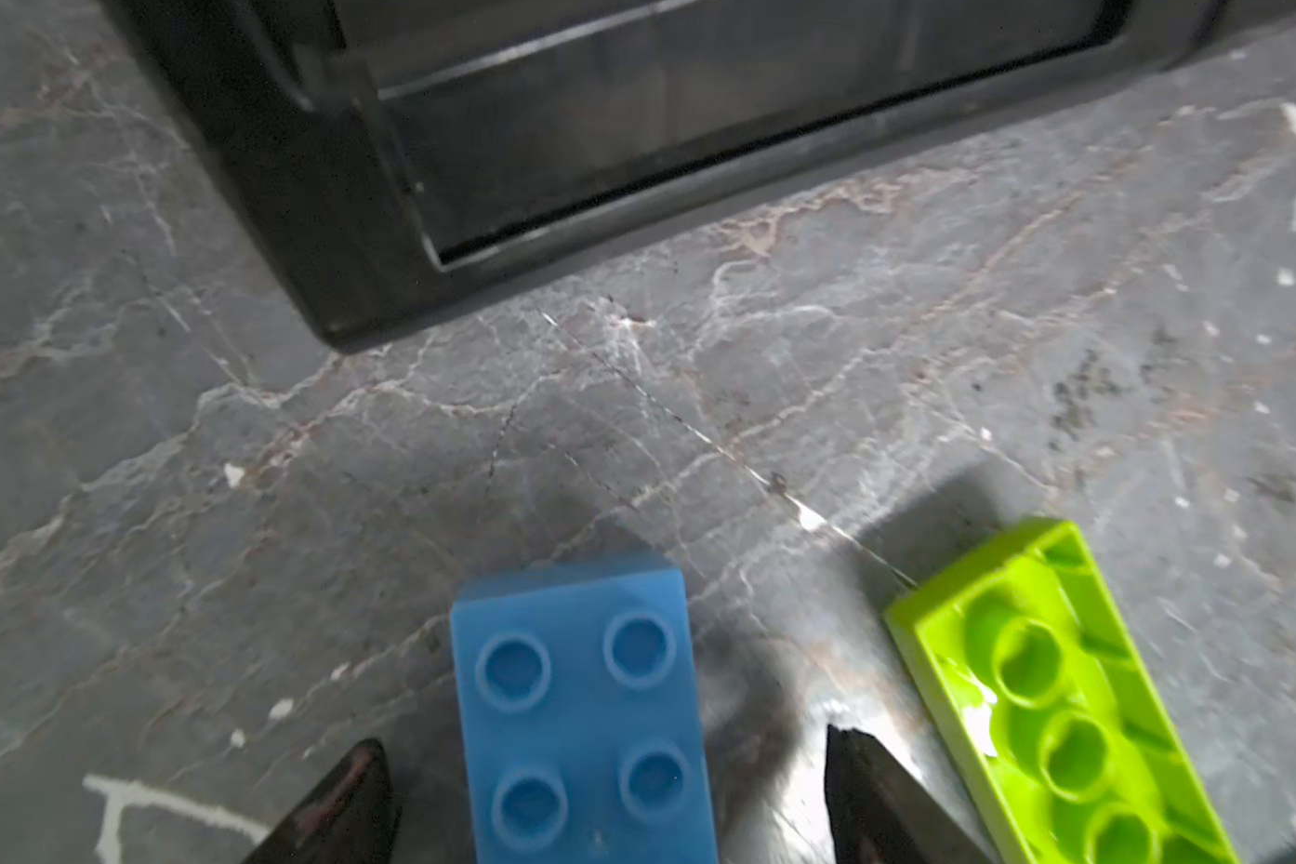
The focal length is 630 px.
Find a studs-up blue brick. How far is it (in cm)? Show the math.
Location: (571, 640)
Opposite edges: (473, 810), (707, 782)
Apparent size = sqrt((707 - 473)**2 + (810 - 782)**2) = 236 px
Actual size ~ 3.0 cm
Depth = focal length * actual size / apparent size = 630 * 3.0 / 236 = 8.0 cm
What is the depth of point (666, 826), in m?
0.08
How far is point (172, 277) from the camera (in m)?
0.10
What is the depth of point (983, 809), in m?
0.10
